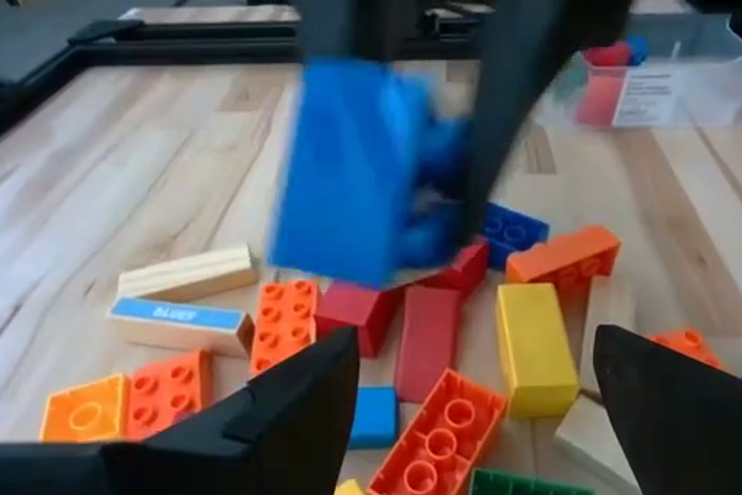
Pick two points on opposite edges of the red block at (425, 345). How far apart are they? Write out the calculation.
Real span ≈ 2.8 cm
Edges: (401, 342), (456, 349)
Span in pixels = sqrt((456 - 401)^2 + (349 - 342)^2) = 55 px
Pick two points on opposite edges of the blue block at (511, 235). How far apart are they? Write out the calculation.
Real span ≈ 3.8 cm
Edges: (499, 269), (520, 213)
Span in pixels = sqrt((520 - 499)^2 + (269 - 213)^2) = 60 px
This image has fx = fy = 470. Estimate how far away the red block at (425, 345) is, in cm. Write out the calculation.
Distance from the camera = focal length * real span / span in pixels = 470 * 2.8 / 55 = 23.9 cm
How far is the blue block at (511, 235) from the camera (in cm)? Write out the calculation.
Distance from the camera = focal length * real span / span in pixels = 470 * 3.8 / 60 = 29.8 cm
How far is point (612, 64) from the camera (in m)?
0.428
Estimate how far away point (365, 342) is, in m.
0.242
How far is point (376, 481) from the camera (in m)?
0.186
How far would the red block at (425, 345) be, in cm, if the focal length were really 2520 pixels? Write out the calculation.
Distance from the camera = focal length * real span / span in pixels = 2520 * 2.8 / 55 = 128.3 cm
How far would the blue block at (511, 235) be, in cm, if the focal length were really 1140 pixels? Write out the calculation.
Distance from the camera = focal length * real span / span in pixels = 1140 * 3.8 / 60 = 72.2 cm
